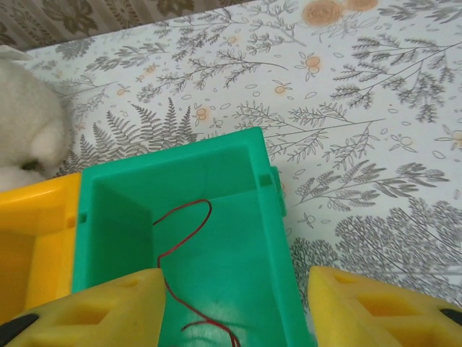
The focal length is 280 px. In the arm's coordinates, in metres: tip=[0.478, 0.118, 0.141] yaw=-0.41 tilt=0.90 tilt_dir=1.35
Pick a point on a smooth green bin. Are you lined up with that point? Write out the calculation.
Smooth green bin: pixel (232, 271)
Going straight down, the gripper lands at: (274, 293)
Gap right in the image ≈ -0.031 m
Gap up in the image ≈ 0.016 m
Image right, in the arm's axes = (cos(yaw), sin(yaw)) = (cos(-0.41), sin(-0.41)) = (0.917, -0.399)
Image up, in the arm's axes = (-sin(yaw), cos(yaw)) = (0.399, 0.917)
Move = gap right × image right + gap up × image up = -0.031 × (0.917, -0.399) + 0.016 × (0.399, 0.917) = (-0.022, 0.027) m
New position = tip + move = (0.478, 0.118) + (-0.022, 0.027) = (0.456, 0.145) m
Length of the move = √((-0.022)² + 0.027²) = 0.035 m
Lined up (within 0.02 m)? 0.035 ≥ 0.02, so no
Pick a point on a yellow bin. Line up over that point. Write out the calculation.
Yellow bin: pixel (37, 212)
Going straight down, the gripper lands at: (274, 293)
Gap right in the image ≈ -0.168 m
Gap up in the image ≈ 0.058 m
Image right, in the arm's axes = (cos(yaw), sin(yaw)) = (cos(-0.41), sin(-0.41)) = (0.917, -0.399)
Image up, in the arm's axes = (-sin(yaw), cos(yaw)) = (0.399, 0.917)
Move = gap right × image right + gap up × image up = -0.168 × (0.917, -0.399) + 0.058 × (0.399, 0.917) = (-0.131, 0.120) m
New position = tip + move = (0.478, 0.118) + (-0.131, 0.120) = (0.347, 0.238) m
Length of the move = √((-0.131)² + 0.120²) = 0.178 m
Already lined up (within 0.02 m)? 0.178 ≥ 0.02, so no
